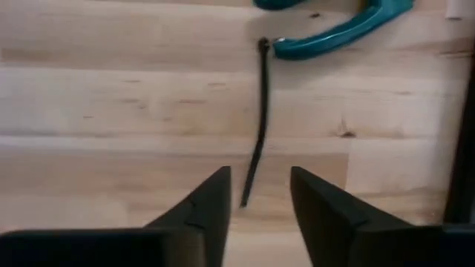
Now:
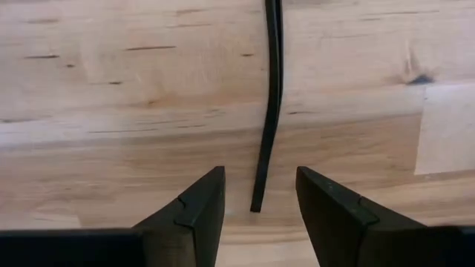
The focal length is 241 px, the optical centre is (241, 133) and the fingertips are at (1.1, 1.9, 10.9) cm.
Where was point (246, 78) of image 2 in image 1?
[244, 123]
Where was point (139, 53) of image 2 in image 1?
[185, 104]
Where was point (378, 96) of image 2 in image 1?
[322, 142]
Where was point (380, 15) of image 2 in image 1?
[325, 97]
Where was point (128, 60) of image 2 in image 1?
[177, 107]
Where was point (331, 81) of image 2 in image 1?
[294, 130]
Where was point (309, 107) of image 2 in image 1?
[279, 144]
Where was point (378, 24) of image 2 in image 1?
[323, 101]
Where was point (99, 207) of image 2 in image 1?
[142, 196]
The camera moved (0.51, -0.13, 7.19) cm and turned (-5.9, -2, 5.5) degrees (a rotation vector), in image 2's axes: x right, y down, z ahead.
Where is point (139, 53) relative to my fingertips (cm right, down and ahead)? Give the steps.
In image 1: (185, 104)
Lens distortion: small
With the camera's turn undone = (185, 104) rotated by (5.9, 2, -5.5) degrees = (189, 84)
Disparity in x = 189 − 139 = 50 px
Pixels from centre = 189 − 241 = -52 px
Depth = (focal length × move right − pixels from centre × move ahead) / disparity = (241 × 0.51 − (-52) × 7.19) / 50 = (122.91 − (-373.88)) / 50 = 496.79 / 50 = 9.9 cm
Right of the camera = (x − centre x) × depth / focal length = (139 − 241) × 9.9 / 241 = -4.2 cm
Down from the camera = (y − centre y) × depth / focal length = (53 − 133) × 9.9 / 241 = -3.3 cm
Offset = (right, down, depth) − fingertips = (-4.2, -3.3, 9.9) − (1.1, 1.9, 10.9) = (-5.3, -5.2, -1.0) cm
If I closed now, would that point be between the fingertips? no
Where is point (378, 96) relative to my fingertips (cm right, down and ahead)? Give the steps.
In image 1: (322, 142)
Lens distortion: small
With the camera's turn undone = (322, 142) rotated by (5.9, 2, -5.5) degrees = (331, 109)
Disparity in x = 331 − 378 = -47 px
Pixels from centre = 331 − 241 = 90 px
Depth = (focal length × move right − pixels from centre × move ahead) / disparity = (241 × 0.51 − 90 × 7.19) / (-47) = (122.91 − 647.1) / (-47) = -524.19 / (-47) = 11.2 cm
Right of the camera = (x − centre x) × depth / focal length = (378 − 241) × 11.2 / 241 = 6.4 cm
Down from the camera = (y − centre y) × depth / focal length = (96 − 133) × 11.2 / 241 = -1.7 cm
Offset = (right, down, depth) − fingertips = (6.4, -1.7, 11.2) − (1.1, 1.9, 10.9) = (5.3, -3.6, 0.3) cm
If I closed now, would that point be between the fingertips? no
